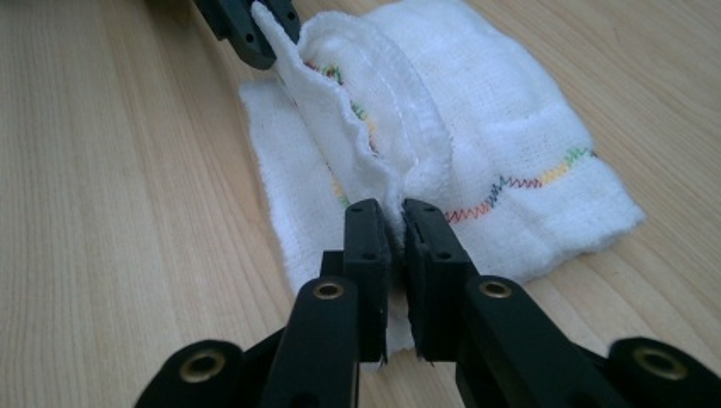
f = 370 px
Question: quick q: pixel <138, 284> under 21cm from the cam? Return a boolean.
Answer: true

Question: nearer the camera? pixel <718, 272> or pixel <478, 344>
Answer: pixel <478, 344>

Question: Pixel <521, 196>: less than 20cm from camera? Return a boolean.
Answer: true

